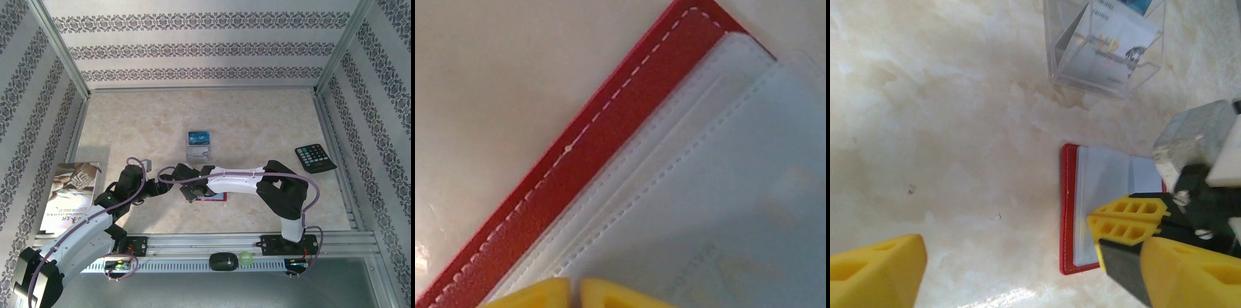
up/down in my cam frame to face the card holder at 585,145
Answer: up
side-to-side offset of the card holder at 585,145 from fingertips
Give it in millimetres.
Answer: 2 mm to the right
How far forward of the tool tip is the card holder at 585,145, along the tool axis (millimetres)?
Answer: approx. 18 mm
